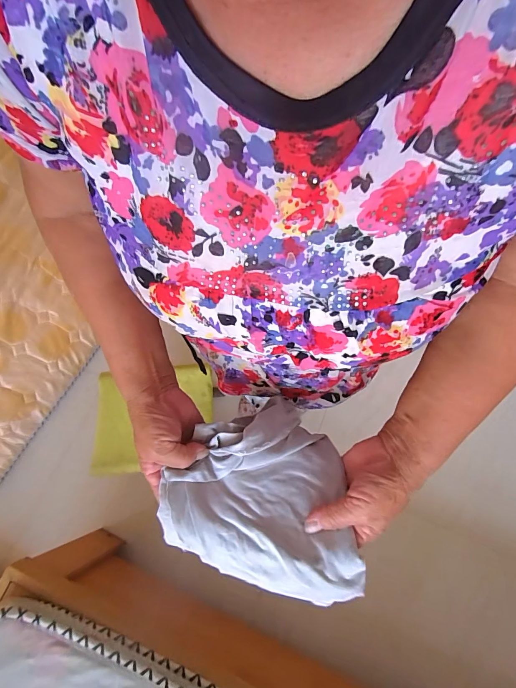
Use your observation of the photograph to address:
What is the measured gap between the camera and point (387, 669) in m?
0.932

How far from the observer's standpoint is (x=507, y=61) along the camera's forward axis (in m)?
0.121

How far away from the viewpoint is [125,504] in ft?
3.743

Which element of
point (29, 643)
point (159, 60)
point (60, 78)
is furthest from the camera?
point (29, 643)

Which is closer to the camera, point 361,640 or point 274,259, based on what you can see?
point 274,259

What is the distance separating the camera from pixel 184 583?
1.017m

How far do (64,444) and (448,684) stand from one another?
1.420 meters

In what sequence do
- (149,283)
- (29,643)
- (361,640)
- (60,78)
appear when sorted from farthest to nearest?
1. (361,640)
2. (29,643)
3. (149,283)
4. (60,78)

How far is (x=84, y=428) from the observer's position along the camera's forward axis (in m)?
1.282

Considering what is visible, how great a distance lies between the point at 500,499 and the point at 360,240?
49.39 inches

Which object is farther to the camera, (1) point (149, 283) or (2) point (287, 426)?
(2) point (287, 426)

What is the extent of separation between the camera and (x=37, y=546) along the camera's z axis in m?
1.159

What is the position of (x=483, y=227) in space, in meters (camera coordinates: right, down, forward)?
(0.120, -0.062, 0.176)

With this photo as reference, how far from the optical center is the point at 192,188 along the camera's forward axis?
7.03 inches

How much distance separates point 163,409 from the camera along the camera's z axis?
323mm

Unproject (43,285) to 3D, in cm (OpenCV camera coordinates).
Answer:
(-72.4, -19.6, 111.5)

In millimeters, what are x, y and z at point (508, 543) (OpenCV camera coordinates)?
(768, 612, 1013)

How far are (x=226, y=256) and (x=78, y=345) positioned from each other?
124.0 centimetres

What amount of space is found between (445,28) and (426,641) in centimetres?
134.3

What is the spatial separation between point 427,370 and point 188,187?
250 mm

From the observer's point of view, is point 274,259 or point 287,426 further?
point 287,426

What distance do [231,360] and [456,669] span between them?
1219mm

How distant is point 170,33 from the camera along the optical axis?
0.437 feet
